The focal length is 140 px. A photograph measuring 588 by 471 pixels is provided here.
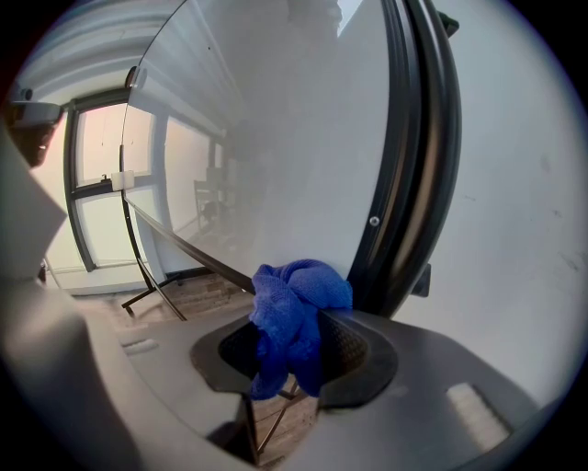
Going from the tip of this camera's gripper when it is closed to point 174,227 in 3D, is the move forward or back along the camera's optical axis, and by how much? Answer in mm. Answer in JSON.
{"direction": "forward", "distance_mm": 99}

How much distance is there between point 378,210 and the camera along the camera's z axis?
0.242ft

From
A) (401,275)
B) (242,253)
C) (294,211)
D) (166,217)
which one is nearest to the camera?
(401,275)

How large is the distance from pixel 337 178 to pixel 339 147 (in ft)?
0.064

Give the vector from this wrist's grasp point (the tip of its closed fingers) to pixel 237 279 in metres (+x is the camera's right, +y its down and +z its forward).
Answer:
(-0.060, 0.001, 0.046)

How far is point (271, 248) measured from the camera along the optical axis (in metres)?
0.122

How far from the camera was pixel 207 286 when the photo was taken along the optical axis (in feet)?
3.533

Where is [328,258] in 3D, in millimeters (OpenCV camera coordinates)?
(25, 19, 101)

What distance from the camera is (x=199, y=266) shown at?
1.151 m

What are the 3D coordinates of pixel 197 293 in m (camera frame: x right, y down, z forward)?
(-0.821, 0.507, 0.976)

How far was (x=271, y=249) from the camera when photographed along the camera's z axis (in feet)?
0.401

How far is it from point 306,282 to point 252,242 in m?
0.067

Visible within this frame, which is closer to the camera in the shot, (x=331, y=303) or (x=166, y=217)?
(x=331, y=303)

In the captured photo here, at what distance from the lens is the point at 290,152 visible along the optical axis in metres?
0.088

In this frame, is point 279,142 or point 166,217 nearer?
point 279,142

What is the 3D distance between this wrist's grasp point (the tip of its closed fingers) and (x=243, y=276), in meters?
0.069

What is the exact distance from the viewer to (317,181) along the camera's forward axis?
88mm

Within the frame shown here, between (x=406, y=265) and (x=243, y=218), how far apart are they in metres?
0.131

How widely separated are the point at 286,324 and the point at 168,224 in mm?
287

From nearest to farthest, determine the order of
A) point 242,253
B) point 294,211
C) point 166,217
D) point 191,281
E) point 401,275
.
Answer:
point 401,275 → point 294,211 → point 242,253 → point 166,217 → point 191,281

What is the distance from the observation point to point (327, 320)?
0.078 metres

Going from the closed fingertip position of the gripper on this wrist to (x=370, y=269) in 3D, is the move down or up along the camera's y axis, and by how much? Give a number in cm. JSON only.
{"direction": "up", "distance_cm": 2.9}

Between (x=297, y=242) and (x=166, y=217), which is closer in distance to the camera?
(x=297, y=242)

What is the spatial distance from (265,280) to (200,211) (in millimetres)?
127

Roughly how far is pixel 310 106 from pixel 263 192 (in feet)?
0.234

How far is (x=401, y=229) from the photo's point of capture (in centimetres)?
6.8

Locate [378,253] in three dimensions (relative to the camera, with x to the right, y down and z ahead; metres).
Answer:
(0.053, 0.012, 0.079)
